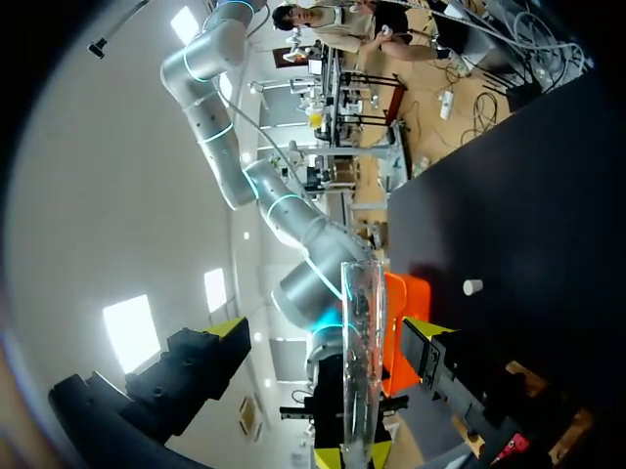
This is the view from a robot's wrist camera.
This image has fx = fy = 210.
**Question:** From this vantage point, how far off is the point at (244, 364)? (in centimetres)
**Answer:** Approx. 348.8 centimetres.

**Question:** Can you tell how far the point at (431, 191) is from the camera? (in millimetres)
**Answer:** Approx. 372 millimetres.

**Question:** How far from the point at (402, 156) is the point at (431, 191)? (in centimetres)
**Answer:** Approx. 176.0 centimetres.

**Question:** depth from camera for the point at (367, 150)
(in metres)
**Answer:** Approx. 2.169 metres.

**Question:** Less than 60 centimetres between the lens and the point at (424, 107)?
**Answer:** No.

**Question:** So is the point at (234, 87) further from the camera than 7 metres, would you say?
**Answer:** No.

